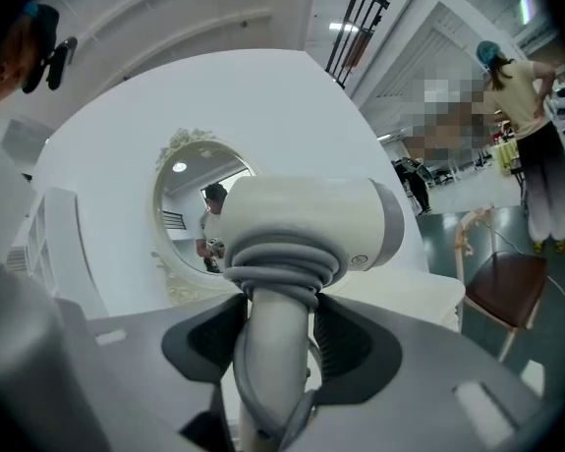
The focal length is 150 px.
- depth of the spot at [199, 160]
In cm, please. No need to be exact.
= 59
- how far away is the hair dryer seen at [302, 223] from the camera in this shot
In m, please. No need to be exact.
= 0.08
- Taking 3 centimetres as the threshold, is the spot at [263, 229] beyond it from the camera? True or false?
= true
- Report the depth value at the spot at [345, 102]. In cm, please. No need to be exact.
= 68
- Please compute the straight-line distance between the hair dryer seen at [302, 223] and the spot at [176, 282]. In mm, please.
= 679
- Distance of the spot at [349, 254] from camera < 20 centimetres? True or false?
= true
